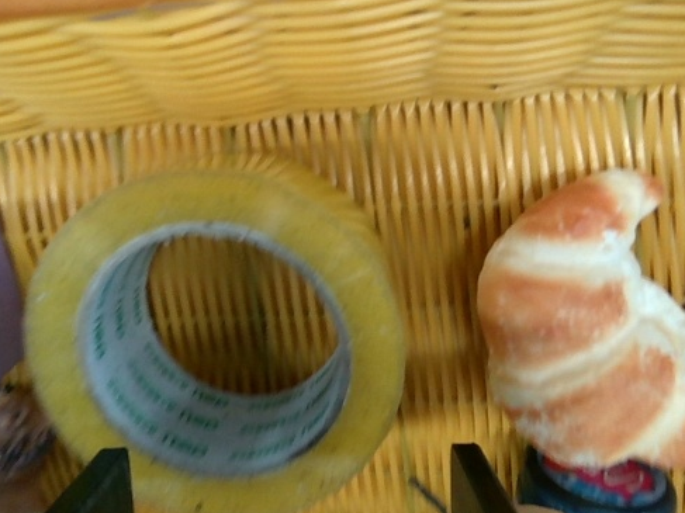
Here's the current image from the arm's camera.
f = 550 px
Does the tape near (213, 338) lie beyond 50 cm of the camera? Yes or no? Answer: no
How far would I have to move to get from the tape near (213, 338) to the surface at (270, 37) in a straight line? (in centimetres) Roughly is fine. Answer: 12 cm
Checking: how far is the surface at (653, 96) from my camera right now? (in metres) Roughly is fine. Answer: 0.17 m
